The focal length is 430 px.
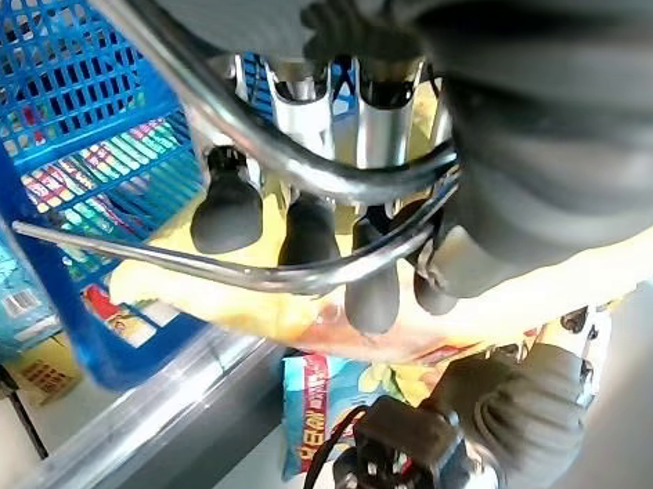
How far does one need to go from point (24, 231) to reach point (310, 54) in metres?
0.143

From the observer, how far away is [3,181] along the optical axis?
16.6 centimetres

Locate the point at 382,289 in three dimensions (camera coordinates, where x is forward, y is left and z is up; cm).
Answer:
(12.8, -1.6, -1.3)

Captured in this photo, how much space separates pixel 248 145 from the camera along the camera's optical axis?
0.082 metres

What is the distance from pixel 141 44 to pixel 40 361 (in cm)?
57.6

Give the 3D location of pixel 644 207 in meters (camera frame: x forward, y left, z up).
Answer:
(0.062, -0.043, 0.005)

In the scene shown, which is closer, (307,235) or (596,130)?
(596,130)

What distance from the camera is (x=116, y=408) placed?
0.310 m

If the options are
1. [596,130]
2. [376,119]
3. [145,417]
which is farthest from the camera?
[145,417]

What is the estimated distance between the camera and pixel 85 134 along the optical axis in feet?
1.361

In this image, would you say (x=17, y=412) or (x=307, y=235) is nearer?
(x=307, y=235)

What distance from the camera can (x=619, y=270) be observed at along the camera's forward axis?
0.674 feet

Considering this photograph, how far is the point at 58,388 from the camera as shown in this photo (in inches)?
21.22

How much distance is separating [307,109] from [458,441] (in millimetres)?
163

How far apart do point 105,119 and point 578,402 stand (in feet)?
1.480

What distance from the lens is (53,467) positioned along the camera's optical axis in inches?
11.36

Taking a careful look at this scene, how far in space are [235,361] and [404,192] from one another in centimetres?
29.4

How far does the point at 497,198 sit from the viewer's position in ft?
0.234

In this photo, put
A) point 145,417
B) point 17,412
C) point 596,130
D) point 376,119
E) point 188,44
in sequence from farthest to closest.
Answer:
point 17,412 → point 145,417 → point 376,119 → point 188,44 → point 596,130

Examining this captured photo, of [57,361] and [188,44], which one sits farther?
[57,361]

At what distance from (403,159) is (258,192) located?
0.154ft

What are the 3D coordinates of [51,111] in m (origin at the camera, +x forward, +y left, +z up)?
(0.387, 0.240, 0.115)

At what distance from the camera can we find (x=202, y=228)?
0.406ft
